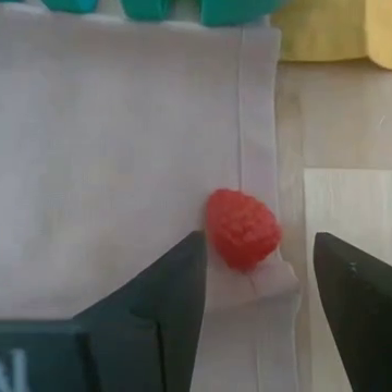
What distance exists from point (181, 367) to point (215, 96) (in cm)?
9.3

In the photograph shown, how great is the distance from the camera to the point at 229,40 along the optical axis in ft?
0.438

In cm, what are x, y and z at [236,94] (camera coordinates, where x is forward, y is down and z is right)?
(13.5, -3.8, 1.6)

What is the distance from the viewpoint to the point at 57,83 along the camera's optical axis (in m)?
0.132

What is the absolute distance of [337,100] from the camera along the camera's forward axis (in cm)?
13.7

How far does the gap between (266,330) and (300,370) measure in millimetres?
18

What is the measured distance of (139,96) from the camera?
0.133 metres

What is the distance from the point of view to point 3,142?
0.419 feet

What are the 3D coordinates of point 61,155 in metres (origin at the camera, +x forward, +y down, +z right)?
(0.128, -0.014, -0.047)

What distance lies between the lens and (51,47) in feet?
0.439

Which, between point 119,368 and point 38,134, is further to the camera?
point 38,134

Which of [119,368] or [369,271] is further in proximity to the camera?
[369,271]

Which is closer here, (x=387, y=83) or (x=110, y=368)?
(x=110, y=368)

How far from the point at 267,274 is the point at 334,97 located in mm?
74

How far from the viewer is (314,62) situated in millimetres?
139

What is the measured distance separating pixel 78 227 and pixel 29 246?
1.7cm

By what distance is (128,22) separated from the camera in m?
0.133
